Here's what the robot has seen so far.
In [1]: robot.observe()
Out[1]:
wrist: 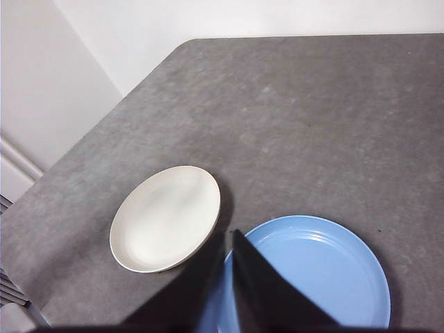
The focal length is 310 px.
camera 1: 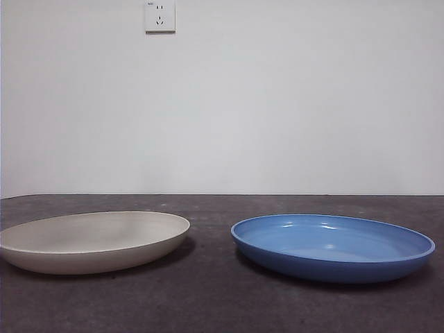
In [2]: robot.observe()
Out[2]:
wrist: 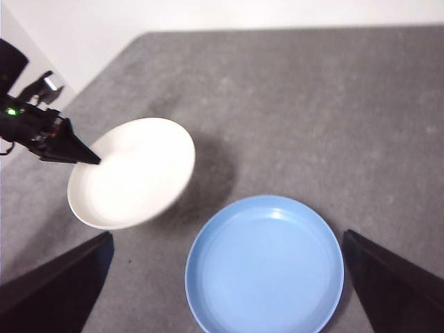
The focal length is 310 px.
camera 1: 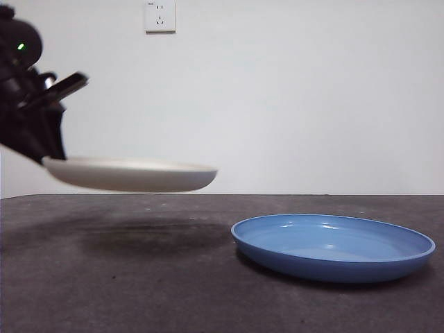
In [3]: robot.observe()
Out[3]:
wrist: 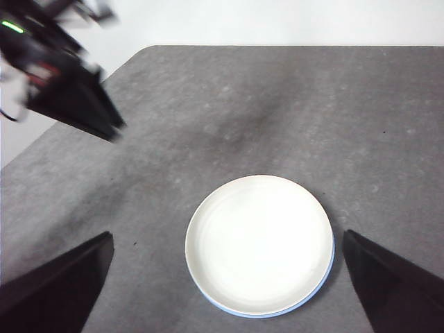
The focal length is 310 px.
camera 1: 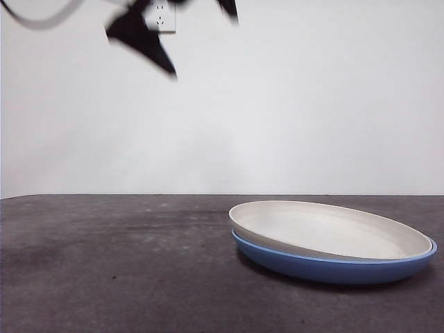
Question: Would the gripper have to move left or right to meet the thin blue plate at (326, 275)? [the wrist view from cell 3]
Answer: right

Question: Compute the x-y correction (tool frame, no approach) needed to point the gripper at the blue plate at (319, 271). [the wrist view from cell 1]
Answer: right by 113 mm; down by 191 mm

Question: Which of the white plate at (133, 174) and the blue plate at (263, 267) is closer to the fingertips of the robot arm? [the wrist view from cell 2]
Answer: the blue plate

